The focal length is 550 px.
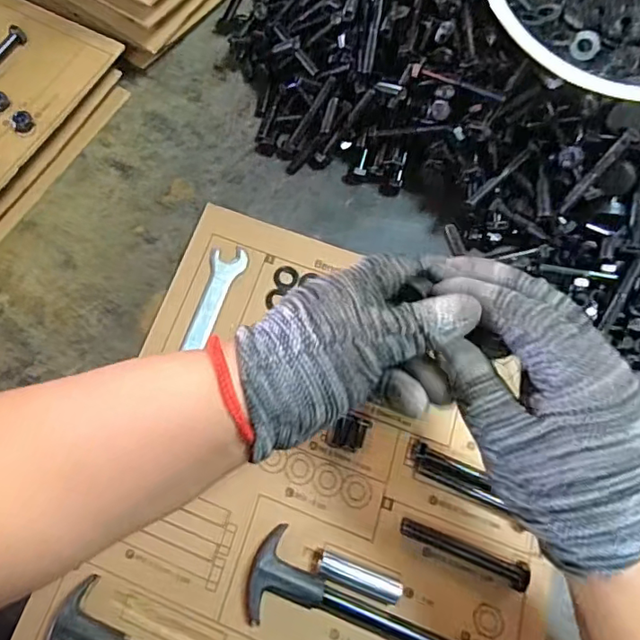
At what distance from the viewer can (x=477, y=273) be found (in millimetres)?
291

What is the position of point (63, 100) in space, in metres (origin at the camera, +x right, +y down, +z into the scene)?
(-0.214, -0.184, 0.407)

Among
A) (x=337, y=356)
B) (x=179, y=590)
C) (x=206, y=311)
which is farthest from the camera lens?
(x=206, y=311)

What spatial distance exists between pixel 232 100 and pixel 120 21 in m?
0.122

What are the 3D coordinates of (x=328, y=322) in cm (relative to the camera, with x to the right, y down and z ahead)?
(0.1, 0.0, 25.9)

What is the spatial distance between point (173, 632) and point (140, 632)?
21 millimetres

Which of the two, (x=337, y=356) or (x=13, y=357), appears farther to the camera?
(x=13, y=357)

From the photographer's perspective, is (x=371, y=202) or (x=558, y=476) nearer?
(x=558, y=476)

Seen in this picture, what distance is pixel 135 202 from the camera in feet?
1.445

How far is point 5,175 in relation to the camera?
0.384 meters

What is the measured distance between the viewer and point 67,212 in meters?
0.428

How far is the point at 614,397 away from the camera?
0.836 feet

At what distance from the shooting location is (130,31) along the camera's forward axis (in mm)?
438

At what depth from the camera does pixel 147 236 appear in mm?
432

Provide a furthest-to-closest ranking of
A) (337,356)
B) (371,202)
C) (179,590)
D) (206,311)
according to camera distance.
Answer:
(371,202) > (206,311) > (179,590) > (337,356)

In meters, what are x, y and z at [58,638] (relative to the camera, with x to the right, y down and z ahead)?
(-0.160, 0.191, 0.330)

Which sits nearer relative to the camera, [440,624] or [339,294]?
[339,294]

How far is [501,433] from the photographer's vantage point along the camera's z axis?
0.271 meters

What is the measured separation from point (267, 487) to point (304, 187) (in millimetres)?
242

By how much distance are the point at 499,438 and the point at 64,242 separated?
1.132ft

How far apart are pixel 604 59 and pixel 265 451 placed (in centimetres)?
36.1

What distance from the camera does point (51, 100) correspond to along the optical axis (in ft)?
1.319

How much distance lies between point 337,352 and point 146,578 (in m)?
0.219
